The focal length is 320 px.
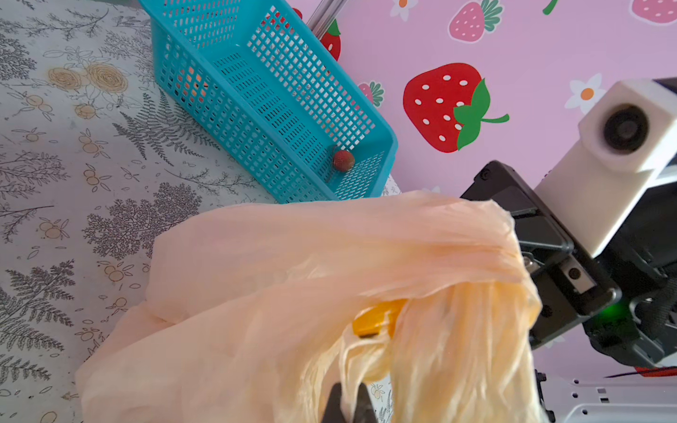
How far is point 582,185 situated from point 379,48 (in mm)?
656

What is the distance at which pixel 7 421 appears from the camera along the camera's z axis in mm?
227

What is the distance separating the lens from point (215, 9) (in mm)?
471

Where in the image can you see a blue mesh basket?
(262, 80)

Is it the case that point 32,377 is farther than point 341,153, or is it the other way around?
point 341,153

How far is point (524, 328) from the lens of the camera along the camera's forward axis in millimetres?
99

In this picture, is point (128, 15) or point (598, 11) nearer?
point (128, 15)

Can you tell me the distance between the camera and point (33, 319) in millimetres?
258

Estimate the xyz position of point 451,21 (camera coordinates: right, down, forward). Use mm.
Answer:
(227, -355, 633)

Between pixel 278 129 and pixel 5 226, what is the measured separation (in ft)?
1.15

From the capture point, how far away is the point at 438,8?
641 mm

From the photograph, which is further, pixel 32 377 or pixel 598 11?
pixel 598 11

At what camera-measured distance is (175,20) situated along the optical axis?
1.356 feet

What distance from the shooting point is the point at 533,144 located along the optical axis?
608mm

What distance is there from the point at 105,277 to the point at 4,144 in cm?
14.3

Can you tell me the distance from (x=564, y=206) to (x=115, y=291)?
0.37 m

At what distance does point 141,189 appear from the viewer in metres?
0.36

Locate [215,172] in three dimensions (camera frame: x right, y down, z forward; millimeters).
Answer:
(-162, -48, 429)
